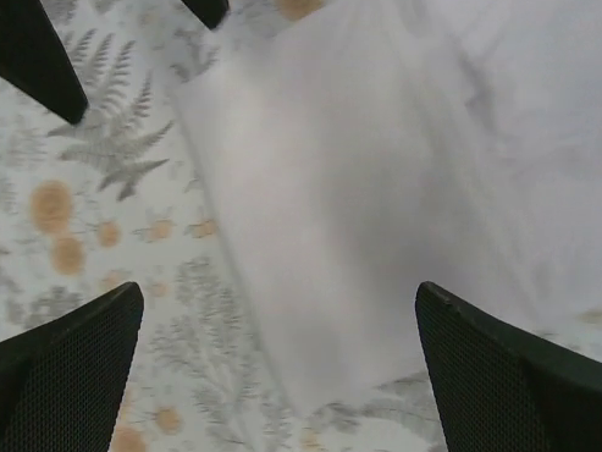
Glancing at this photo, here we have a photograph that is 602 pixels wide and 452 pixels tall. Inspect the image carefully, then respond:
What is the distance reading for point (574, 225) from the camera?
0.274m

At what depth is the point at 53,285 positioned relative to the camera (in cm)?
35.6

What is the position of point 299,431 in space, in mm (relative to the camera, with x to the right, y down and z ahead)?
(-1, 131, 304)

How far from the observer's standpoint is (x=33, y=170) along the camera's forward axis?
14.41 inches

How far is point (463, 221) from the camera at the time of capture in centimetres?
28.8

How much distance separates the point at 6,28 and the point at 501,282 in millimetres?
265

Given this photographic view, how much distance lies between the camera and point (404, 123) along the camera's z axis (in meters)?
0.300

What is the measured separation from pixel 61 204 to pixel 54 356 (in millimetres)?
302

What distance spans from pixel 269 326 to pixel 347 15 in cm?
20.9

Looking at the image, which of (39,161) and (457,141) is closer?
(457,141)

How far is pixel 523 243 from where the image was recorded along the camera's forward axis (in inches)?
11.01

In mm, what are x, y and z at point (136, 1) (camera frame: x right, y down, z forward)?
(-123, -167, 352)

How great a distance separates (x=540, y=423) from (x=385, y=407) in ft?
0.750

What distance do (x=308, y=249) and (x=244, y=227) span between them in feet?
0.151

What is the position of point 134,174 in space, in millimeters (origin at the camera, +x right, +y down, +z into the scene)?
(-121, -38, 344)

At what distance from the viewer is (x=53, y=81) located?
144mm

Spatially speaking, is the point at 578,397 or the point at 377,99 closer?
the point at 578,397

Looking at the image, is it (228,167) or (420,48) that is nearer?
(420,48)

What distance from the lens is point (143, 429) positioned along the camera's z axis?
0.331m

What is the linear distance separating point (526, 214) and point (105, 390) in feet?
0.810

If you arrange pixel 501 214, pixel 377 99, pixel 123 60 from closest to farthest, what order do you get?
pixel 501 214, pixel 377 99, pixel 123 60

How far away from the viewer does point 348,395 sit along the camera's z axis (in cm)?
29.9

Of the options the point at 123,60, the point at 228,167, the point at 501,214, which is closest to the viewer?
the point at 501,214
